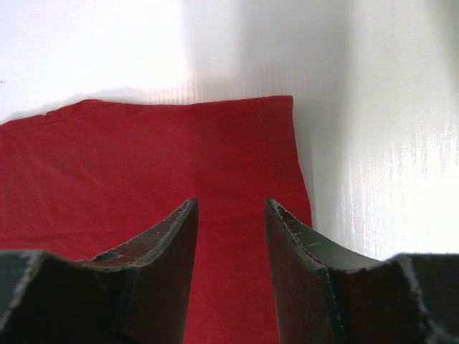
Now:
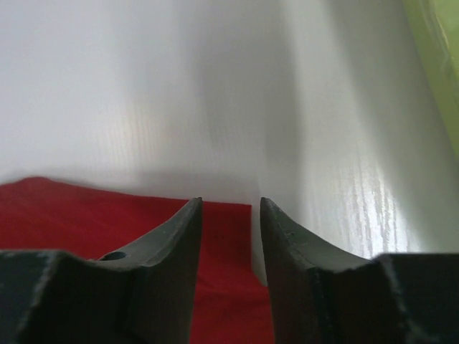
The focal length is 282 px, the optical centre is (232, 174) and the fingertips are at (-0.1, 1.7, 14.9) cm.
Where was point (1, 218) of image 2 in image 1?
[62, 138]
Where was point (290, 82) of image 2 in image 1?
out of view
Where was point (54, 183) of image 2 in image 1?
[105, 103]
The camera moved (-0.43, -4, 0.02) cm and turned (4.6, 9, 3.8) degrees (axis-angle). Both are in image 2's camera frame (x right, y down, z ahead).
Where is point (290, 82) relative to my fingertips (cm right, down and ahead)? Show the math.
In image 1: out of view, so can't triangulate
Estimated depth ≈ 16.8 cm
Right of the camera = (x - centre x) * depth / focal length = (290 - 232) * 16.8 / 282 = 3.5 cm
Down from the camera = (y - centre y) * depth / focal length = (82 - 174) * 16.8 / 282 = -5.5 cm
Offset = (right, down, depth) - fingertips = (3.5, -5.5, 16.8) - (-0.1, 1.7, 14.9) = (3.6, -7.2, 1.9) cm
If I closed now, would that point be between the fingertips? no
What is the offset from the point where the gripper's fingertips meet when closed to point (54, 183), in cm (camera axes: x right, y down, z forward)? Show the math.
In image 1: (105, 103)
Lens distortion: small
Corrected for the turn = (105, 103) rotated by (-4.6, -9, -3.8) degrees = (46, 132)
Shift in y = 132 - 183 = -51 px
Pixels from centre = 132 - 174 = -42 px
Depth = (focal length * move down - pixels from centre * move ahead) / shift = (282 * (-4) - (-42) * 0.02) / (-51) = (-1128 - (-0.84)) / (-51) = -1127.16 / (-51) = 22.1 cm
Right of the camera ≈ -14.2 cm
Down from the camera ≈ 0.8 cm
Offset = (right, down, depth) - fingertips = (-14.2, 0.8, 22.1) - (-0.1, 1.7, 14.9) = (-14.1, -0.9, 7.2) cm
If I closed now, would that point be between the fingertips? no
